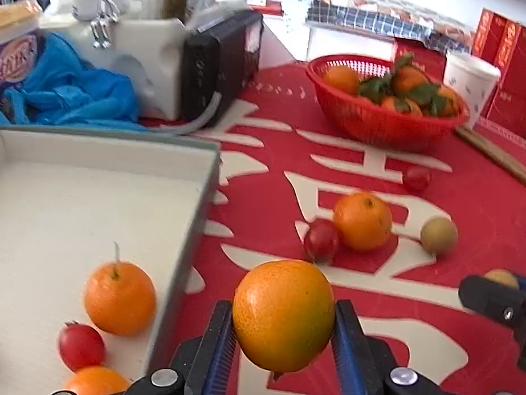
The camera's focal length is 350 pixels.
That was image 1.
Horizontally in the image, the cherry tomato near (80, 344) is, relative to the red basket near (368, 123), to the left.
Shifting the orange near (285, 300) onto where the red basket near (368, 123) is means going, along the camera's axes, 3 in right, 4 in up and 7 in forward.
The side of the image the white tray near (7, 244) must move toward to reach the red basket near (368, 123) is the right.
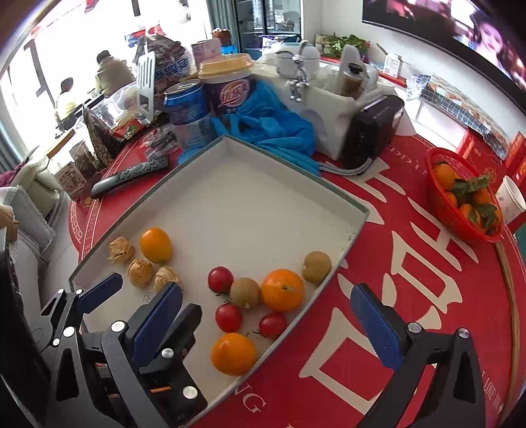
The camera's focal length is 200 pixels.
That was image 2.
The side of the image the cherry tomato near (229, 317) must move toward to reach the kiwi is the right.
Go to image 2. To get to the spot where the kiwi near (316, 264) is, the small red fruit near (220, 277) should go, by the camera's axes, 3 in right, 0 in up and 0 in forward.
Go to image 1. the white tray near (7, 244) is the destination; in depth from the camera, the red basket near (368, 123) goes closer
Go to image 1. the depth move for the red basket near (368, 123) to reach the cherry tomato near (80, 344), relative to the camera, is closer
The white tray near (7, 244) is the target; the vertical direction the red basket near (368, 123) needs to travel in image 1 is down.
